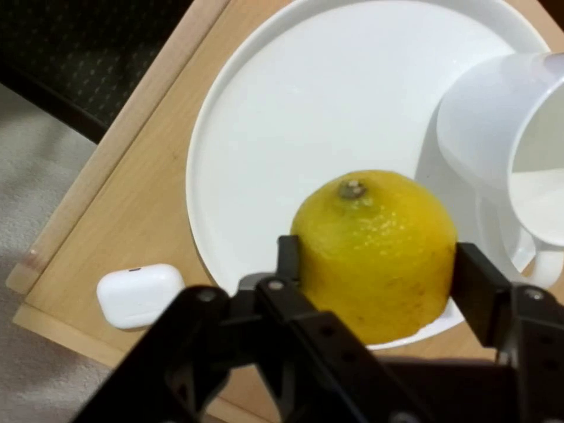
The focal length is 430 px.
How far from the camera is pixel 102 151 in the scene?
305mm

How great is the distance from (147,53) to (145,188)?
684mm

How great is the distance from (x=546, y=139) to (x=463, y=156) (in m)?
0.047

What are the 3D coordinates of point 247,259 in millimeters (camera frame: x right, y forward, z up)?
(-26, 327, -37)

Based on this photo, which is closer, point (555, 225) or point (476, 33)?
point (555, 225)

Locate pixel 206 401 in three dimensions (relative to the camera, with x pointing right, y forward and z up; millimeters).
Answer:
(-19, 111, -49)

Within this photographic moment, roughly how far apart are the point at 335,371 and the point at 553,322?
6.0cm

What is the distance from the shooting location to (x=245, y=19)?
0.273 m

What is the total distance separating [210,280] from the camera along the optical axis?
1.091 feet

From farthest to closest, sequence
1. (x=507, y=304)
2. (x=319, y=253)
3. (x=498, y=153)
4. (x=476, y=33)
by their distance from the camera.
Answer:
(x=476, y=33) → (x=498, y=153) → (x=319, y=253) → (x=507, y=304)

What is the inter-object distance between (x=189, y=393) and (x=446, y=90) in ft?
0.892

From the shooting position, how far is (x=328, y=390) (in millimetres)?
81

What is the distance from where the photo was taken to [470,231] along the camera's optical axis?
1.092 ft

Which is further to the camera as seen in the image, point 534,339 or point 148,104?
point 148,104

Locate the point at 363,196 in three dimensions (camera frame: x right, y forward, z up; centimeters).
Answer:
(2.9, 15.3, 0.5)

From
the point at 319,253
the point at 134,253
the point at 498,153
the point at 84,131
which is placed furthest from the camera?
the point at 84,131

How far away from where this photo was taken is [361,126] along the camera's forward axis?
302 mm

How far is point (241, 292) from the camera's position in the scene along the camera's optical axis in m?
0.127

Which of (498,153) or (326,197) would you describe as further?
(498,153)

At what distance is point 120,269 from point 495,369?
28.9 cm

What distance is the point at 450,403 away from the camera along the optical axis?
83 mm

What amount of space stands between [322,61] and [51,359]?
0.395 m

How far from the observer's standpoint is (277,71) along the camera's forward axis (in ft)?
0.929
